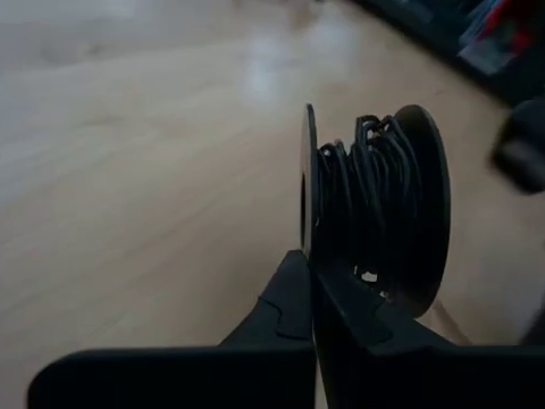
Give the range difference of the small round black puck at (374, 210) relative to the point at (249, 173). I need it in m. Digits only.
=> -0.081
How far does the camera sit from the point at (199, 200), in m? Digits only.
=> 0.165
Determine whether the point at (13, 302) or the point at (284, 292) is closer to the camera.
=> point at (284, 292)
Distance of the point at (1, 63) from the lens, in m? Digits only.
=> 0.178
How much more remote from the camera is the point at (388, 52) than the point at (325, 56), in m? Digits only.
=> 0.079
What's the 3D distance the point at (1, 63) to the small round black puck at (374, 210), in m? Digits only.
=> 0.188
